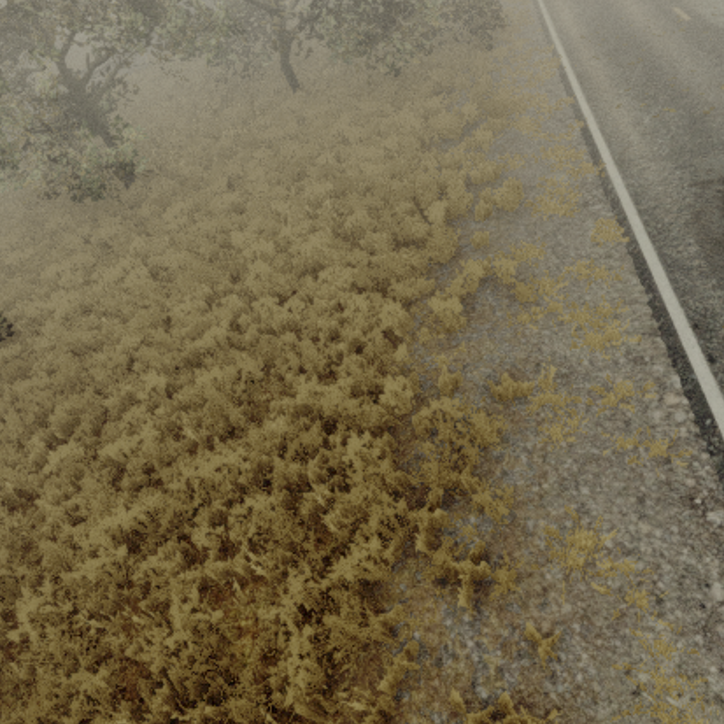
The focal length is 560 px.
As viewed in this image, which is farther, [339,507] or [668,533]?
[339,507]

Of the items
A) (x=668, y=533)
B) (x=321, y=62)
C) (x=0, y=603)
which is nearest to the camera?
(x=668, y=533)

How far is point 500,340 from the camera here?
8.10 m

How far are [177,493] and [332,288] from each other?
4.15 metres

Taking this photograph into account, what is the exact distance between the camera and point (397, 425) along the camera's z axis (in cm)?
765

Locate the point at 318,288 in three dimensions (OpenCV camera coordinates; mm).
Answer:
(-781, -1392, 10185)

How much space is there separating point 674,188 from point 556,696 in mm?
8201

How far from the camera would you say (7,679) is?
6.74 m

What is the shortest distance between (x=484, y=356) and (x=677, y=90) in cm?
909

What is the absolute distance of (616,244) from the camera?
29.2 feet

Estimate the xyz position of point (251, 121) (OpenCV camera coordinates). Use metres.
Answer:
(-3.51, -7.73, 17.31)

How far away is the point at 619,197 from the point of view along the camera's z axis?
964 centimetres

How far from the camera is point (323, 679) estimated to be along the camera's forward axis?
5722 millimetres

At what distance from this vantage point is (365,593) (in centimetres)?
623

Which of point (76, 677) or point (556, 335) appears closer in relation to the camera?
point (76, 677)

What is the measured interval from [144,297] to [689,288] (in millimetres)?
9523

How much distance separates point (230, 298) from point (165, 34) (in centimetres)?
799

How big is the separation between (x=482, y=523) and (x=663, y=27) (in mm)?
16230

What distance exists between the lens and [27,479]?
8.78m

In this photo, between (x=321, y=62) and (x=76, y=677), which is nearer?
(x=76, y=677)

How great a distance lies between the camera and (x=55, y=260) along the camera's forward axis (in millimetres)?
13300

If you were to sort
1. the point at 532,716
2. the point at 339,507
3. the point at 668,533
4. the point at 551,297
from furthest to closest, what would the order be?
the point at 551,297, the point at 339,507, the point at 668,533, the point at 532,716

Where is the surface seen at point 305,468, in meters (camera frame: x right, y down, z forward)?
(-0.68, 1.29, 7.30)
